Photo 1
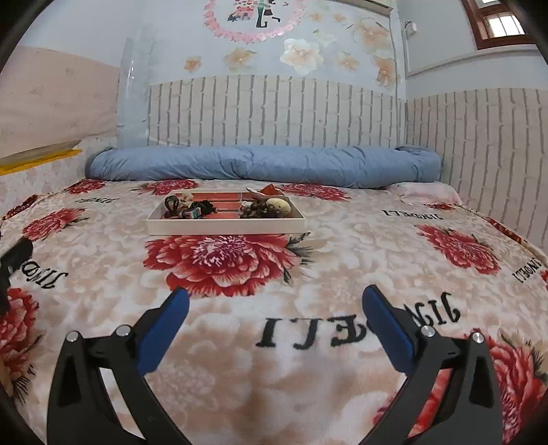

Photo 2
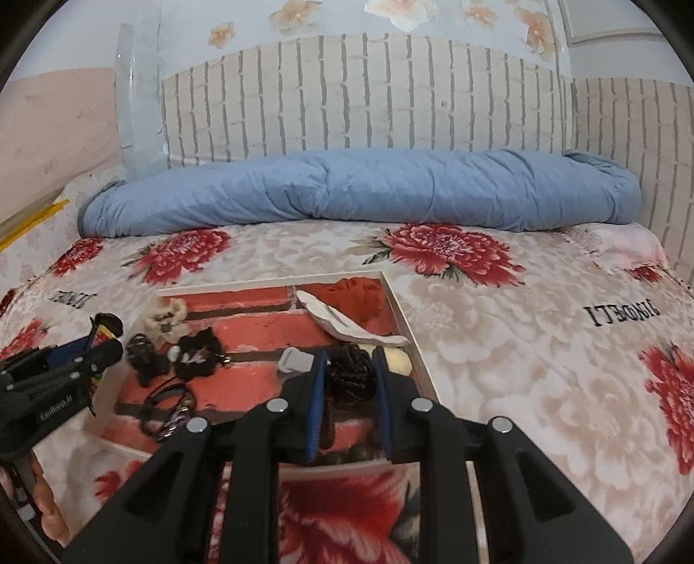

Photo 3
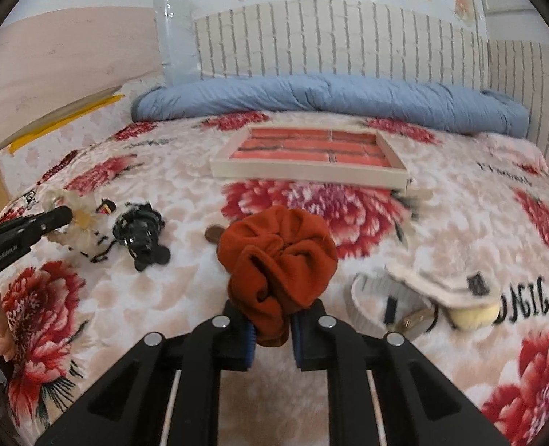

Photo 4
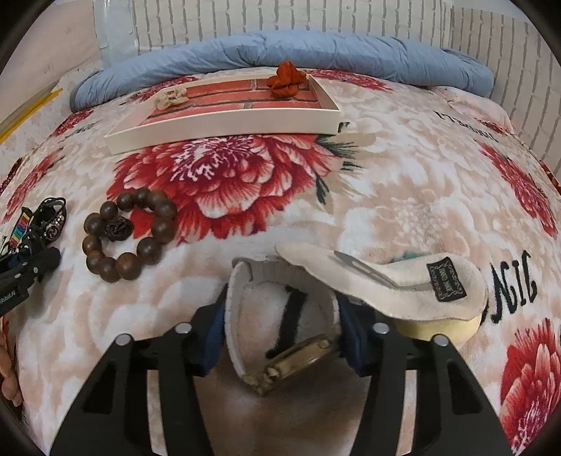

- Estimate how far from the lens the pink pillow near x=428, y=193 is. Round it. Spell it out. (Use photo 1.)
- seventy-nine centimetres
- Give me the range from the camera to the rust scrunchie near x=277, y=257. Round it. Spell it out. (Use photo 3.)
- nine centimetres
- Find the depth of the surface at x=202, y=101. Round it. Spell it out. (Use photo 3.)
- eighty-four centimetres
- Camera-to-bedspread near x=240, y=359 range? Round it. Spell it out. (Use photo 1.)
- sixteen centimetres
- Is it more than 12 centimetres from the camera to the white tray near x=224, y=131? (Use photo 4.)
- yes
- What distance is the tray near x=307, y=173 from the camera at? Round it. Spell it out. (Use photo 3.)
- thirty-four centimetres
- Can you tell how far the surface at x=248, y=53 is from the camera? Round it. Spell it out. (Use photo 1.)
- one hundred two centimetres
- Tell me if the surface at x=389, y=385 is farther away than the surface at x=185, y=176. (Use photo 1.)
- no
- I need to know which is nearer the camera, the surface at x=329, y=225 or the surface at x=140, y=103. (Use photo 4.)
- the surface at x=329, y=225
